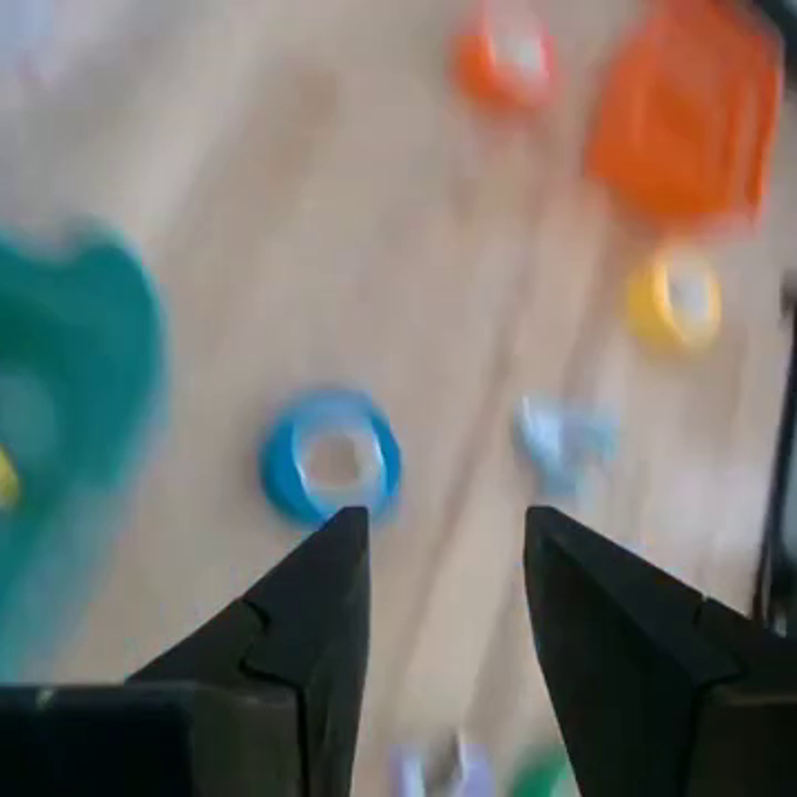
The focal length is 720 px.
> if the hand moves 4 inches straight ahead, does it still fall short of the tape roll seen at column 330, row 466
Yep
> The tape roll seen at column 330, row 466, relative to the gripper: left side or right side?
Left
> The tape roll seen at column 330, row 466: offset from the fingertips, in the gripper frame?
1.3 inches left, 3.2 inches down and 7.8 inches forward
